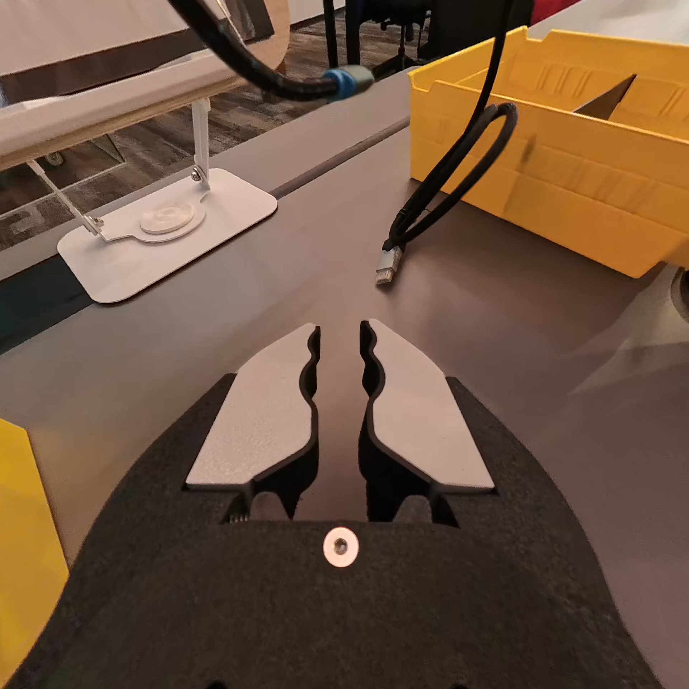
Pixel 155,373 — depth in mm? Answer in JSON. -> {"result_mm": 235}
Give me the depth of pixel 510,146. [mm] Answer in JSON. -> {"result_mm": 263}
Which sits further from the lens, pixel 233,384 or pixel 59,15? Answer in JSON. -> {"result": "pixel 59,15"}
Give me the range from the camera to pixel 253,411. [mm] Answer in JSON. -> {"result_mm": 80}
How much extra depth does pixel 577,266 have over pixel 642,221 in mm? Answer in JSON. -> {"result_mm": 45}
